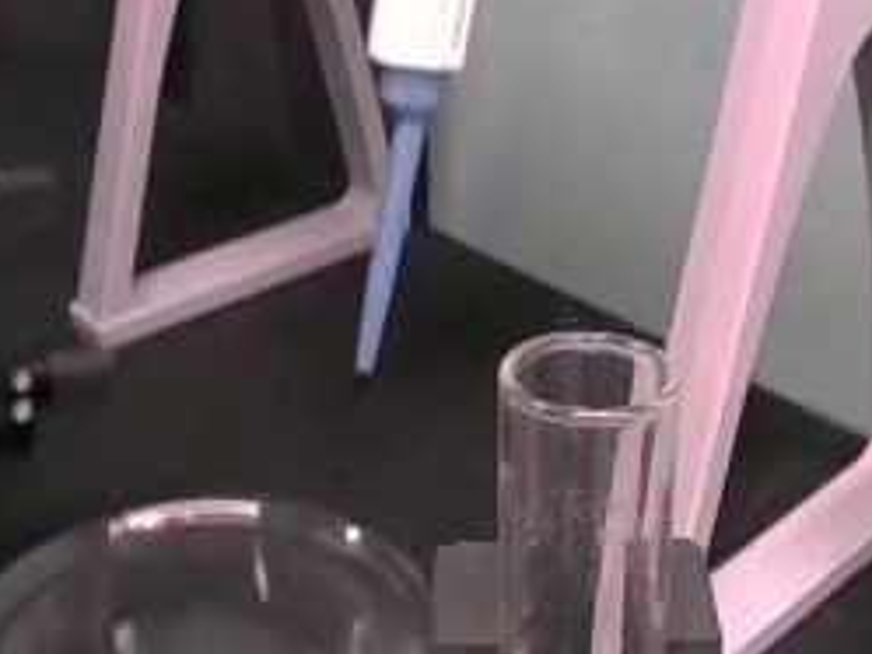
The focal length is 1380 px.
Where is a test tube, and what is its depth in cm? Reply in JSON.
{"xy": [579, 571], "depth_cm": 13.7}
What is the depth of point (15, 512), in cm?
47.6
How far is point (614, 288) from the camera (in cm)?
108.3
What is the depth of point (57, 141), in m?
0.752
